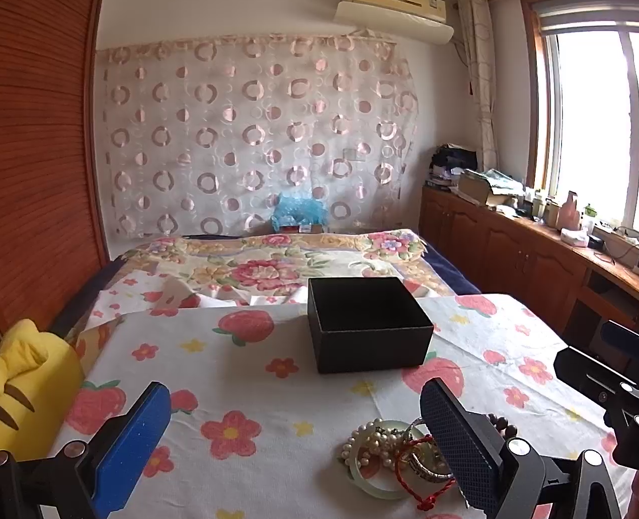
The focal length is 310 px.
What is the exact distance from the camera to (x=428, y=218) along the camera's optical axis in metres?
2.318

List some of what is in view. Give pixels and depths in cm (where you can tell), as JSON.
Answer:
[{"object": "pale green bangle", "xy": [372, 482]}, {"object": "open black box", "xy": [370, 324]}, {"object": "floral bedspread", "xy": [276, 261], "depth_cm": 133.3}, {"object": "yellow plush toy", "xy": [15, 407]}, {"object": "strawberry-print cloth", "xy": [246, 407], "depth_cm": 27.2}]

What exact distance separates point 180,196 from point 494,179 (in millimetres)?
2085

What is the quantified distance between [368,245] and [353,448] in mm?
1344

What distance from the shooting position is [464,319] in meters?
0.443

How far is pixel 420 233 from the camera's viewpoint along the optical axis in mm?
2469

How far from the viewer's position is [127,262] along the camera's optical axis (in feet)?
3.696

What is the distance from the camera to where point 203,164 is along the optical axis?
197.1cm

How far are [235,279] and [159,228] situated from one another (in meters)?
1.277

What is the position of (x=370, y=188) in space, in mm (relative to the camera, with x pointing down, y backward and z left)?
(-531, -2260, -383)

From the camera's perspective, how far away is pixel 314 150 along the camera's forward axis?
2.126 metres

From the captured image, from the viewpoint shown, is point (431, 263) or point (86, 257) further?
point (431, 263)

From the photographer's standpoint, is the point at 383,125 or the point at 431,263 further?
the point at 383,125

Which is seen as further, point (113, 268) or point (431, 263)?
point (431, 263)

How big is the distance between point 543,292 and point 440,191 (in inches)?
44.42

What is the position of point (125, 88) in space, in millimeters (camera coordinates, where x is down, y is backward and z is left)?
(-1264, -1620, 1310)

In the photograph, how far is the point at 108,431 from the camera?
0.063 metres

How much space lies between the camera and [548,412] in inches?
10.08
